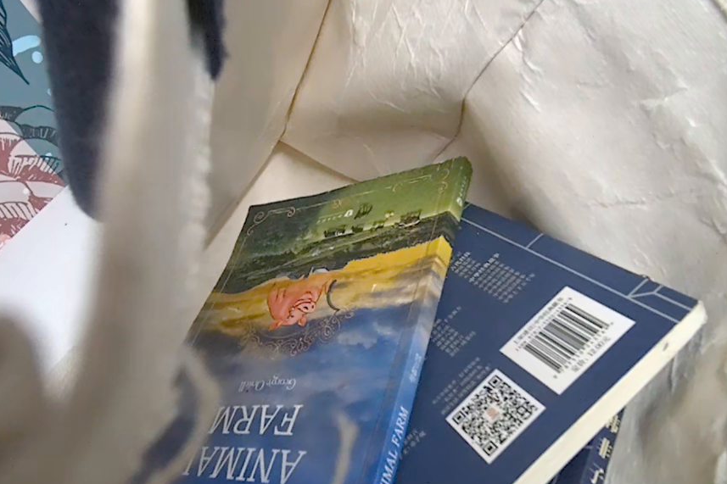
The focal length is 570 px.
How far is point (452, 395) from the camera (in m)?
0.211
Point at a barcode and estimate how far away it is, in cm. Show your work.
Location: (567, 340)
Edges: (529, 372), (601, 303)
Span in the image = sqrt((601 - 529)^2 + (372 - 303)^2) = 100 px
Actual span ≈ 3.4 cm
Depth = focal length * actual span / span in the image = 570 * 3.4 / 100 = 19.4 cm
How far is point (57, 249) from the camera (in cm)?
50.9
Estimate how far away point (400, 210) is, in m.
0.278
